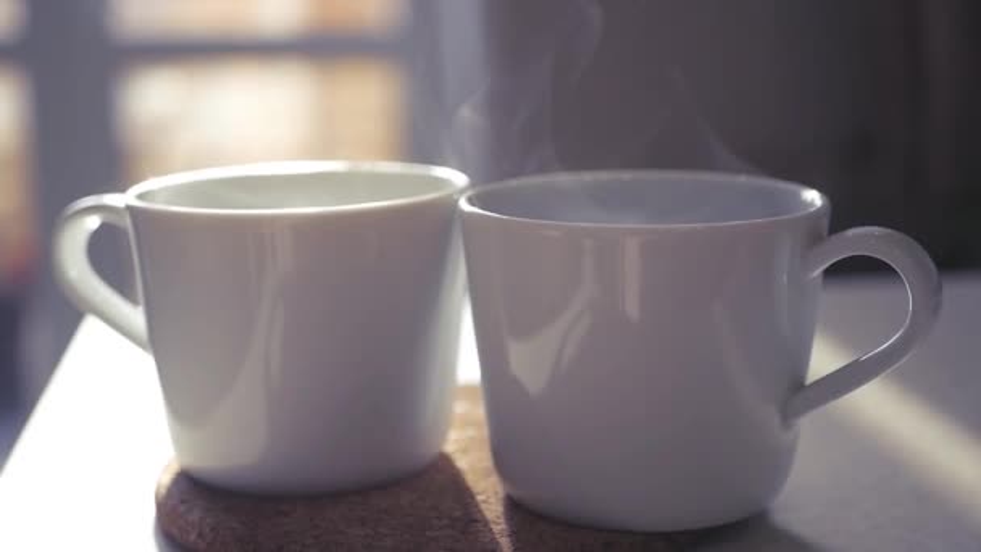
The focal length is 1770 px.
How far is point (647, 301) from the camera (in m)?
0.426
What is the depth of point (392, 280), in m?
0.462
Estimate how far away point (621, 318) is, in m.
0.429
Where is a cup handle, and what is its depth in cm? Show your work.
Pixel: (902, 339)
Edges: (793, 420), (904, 234)
Size in the image = sqrt((904 - 793)^2 + (420 - 234)^2) = 217 px
Real size: about 5.3 cm
Depth = focal length * real size / size in the image = 1770 * 5.3 / 217 = 43.2 cm
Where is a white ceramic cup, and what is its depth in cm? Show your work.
Pixel: (660, 336)
Edges: (483, 372), (938, 284)
Size in the image = sqrt((938 - 483)^2 + (372 - 284)^2) = 463 px
Real size: about 11.5 cm
Depth = focal length * real size / size in the image = 1770 * 11.5 / 463 = 44.0 cm
